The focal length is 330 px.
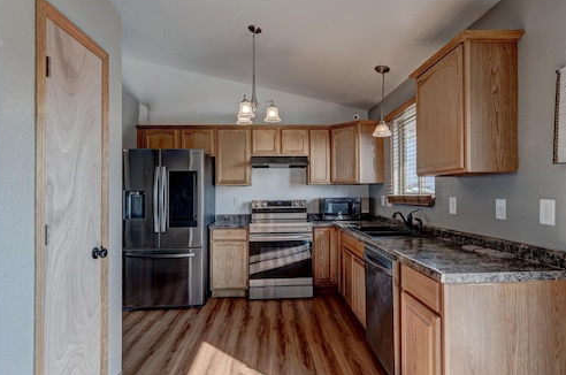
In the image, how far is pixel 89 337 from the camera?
1.78m

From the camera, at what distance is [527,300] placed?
1.45 meters

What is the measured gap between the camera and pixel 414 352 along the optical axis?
176cm

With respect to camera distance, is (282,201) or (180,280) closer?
(180,280)

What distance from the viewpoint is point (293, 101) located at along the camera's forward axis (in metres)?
4.58

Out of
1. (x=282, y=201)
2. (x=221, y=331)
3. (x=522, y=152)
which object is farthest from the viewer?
(x=282, y=201)

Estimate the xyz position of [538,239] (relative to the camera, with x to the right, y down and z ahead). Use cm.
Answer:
(131, 27, 165)

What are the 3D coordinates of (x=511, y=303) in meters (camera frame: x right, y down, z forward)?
(1.03, 0.52, 1.45)

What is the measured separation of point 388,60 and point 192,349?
9.68 ft

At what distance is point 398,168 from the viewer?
3626 mm

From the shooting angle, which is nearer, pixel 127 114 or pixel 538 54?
pixel 538 54

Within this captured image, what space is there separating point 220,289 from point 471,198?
2867 millimetres

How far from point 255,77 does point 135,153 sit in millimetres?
1688

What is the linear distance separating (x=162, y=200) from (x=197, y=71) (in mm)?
1856

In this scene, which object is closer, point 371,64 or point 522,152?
point 522,152

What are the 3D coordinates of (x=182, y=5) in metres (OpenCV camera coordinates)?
(-0.78, -1.41, 2.56)

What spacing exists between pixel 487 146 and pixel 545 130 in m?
0.26

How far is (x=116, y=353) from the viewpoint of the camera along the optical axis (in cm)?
212

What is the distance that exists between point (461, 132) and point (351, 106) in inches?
113

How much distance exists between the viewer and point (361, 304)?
9.46 ft

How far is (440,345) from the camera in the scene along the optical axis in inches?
58.7

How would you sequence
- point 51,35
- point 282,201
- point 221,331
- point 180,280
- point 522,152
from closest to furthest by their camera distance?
1. point 51,35
2. point 522,152
3. point 221,331
4. point 180,280
5. point 282,201

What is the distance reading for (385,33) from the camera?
246 cm
